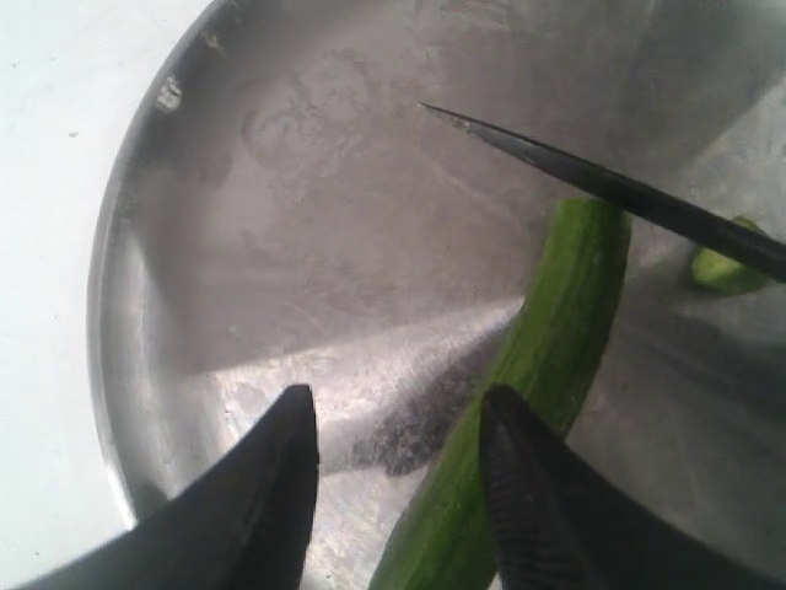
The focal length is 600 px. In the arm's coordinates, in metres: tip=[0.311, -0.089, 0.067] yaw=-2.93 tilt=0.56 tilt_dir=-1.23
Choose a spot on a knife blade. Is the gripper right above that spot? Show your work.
Knife blade: pixel (591, 182)
Where the gripper would land: (411, 416)
Gap right in the picture ≈ 0.052 m
Gap up in the picture ≈ 0.066 m
Picture right, in the arm's axes = (cos(yaw), sin(yaw)) = (cos(-2.93), sin(-2.93)) = (-0.978, -0.210)
Picture up, in the arm's axes = (-sin(yaw), cos(yaw)) = (0.210, -0.978)
Move = gap right × picture right + gap up × picture up = 0.052 × (-0.978, -0.210) + 0.066 × (0.210, -0.978) = (-0.037, -0.075) m
Goal = tip + move = (0.311, -0.089) + (-0.037, -0.075) = (0.274, -0.164) m
Length of the move = √((-0.037)² + (-0.075)²) = 0.084 m
Lined up (within 0.02 m)? 0.084 ≥ 0.02, so no
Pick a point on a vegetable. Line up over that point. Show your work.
Vegetable: pixel (552, 333)
Where the gripper would land: (411, 416)
Gap right in the picture ≈ 0.035 m
Gap up in the picture ≈ 0.021 m
Picture right, in the arm's axes = (cos(yaw), sin(yaw)) = (cos(-2.93), sin(-2.93)) = (-0.978, -0.210)
Picture up, in the arm's axes = (-sin(yaw), cos(yaw)) = (0.210, -0.978)
Move = gap right × picture right + gap up × picture up = 0.035 × (-0.978, -0.210) + 0.021 × (0.210, -0.978) = (-0.030, -0.028) m
Goal = tip + move = (0.311, -0.089) + (-0.030, -0.028) = (0.281, -0.117) m
Length of the move = √((-0.030)² + (-0.028)²) = 0.041 m
Lined up already (within 0.02 m)? 0.041 ≥ 0.02, so no
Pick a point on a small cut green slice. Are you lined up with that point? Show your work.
Small cut green slice: pixel (726, 269)
Where the gripper would land: (411, 416)
Gap right in the picture ≈ 0.082 m
Gap up in the picture ≈ 0.039 m
Picture right, in the arm's axes = (cos(yaw), sin(yaw)) = (cos(-2.93), sin(-2.93)) = (-0.978, -0.210)
Picture up, in the arm's axes = (-sin(yaw), cos(yaw)) = (0.210, -0.978)
Move = gap right × picture right + gap up × picture up = 0.082 × (-0.978, -0.210) + 0.039 × (0.210, -0.978) = (-0.072, -0.055) m
Goal = tip + move = (0.311, -0.089) + (-0.072, -0.055) = (0.239, -0.144) m
Length of the move = √((-0.072)² + (-0.055)²) = 0.091 m
Lined up (within 0.02 m)? 0.091 ≥ 0.02, so no
